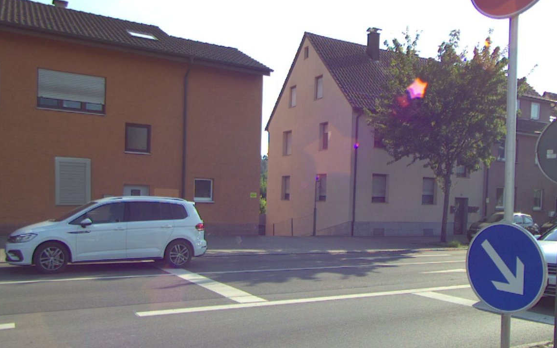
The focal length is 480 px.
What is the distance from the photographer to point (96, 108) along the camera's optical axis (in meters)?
18.1

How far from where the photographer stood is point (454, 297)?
8.07 meters

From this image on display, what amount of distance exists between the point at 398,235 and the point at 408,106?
7.01m

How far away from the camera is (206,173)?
20.0 metres

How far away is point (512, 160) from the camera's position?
95.2 ft

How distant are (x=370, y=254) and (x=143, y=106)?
33.6ft

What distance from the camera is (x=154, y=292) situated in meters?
8.02

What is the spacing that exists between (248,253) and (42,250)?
6.55m

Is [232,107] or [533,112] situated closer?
[232,107]

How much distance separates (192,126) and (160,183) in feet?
8.74

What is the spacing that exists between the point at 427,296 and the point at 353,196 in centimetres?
1535

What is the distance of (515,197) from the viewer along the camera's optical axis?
29125 mm

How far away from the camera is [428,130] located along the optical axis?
779 inches

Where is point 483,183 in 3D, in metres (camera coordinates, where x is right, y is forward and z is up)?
(11.76, 27.49, -0.58)

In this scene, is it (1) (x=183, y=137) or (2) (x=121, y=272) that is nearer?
(2) (x=121, y=272)

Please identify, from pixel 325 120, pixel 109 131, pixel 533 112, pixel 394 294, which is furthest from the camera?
pixel 533 112

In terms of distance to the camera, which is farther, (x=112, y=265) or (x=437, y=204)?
(x=437, y=204)

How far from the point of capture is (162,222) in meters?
11.2

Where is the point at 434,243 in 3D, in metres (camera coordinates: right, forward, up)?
(6.66, 20.35, -2.86)

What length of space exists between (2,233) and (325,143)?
15230 mm

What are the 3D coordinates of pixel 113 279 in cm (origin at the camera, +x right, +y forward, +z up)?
(-320, 912, -197)

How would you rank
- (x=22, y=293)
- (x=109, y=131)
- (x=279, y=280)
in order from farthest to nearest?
(x=109, y=131) → (x=279, y=280) → (x=22, y=293)

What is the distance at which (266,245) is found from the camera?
17030 millimetres
